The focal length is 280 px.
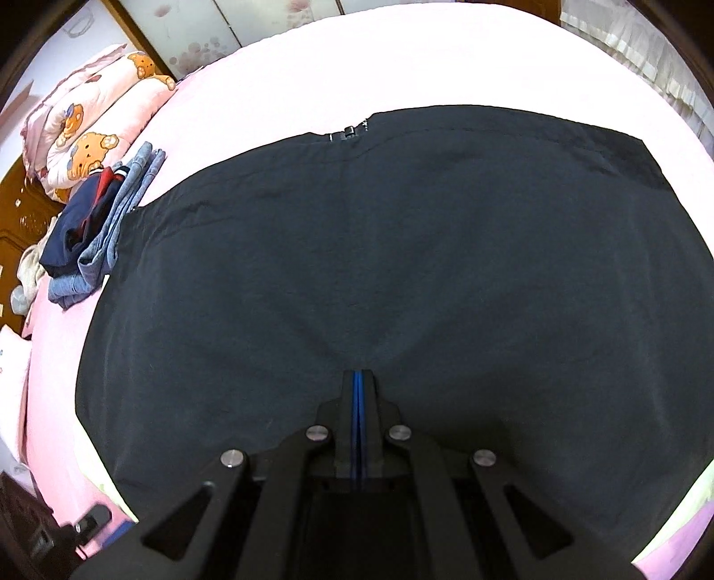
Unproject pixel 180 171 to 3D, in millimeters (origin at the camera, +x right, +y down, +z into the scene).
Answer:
(-242, -184, 278)

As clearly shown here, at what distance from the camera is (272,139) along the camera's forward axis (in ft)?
0.768

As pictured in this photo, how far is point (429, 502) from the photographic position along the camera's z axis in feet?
0.175

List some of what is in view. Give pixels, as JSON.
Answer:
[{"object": "zipper", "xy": [348, 132]}, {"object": "pink teddy-bear quilt", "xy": [89, 120]}, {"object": "dark jacket", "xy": [357, 250]}, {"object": "pink bed", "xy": [312, 58]}]

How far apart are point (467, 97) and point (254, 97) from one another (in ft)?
1.088

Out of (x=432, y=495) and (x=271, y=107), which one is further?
(x=271, y=107)

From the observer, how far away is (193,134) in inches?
13.09

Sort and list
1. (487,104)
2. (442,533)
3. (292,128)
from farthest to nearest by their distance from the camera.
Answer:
(292,128) → (487,104) → (442,533)

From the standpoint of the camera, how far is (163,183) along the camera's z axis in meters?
0.283

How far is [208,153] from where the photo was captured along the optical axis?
270 mm

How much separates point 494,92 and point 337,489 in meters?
0.330

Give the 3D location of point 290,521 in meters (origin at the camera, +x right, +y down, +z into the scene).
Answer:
(-0.015, 0.048, 0.046)

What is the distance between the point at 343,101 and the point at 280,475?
12.48 inches

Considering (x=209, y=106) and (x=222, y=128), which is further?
(x=209, y=106)

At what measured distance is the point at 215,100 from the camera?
396 mm

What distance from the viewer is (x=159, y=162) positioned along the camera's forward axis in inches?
11.85

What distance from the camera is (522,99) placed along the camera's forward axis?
176mm

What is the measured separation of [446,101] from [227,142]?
25.5 cm
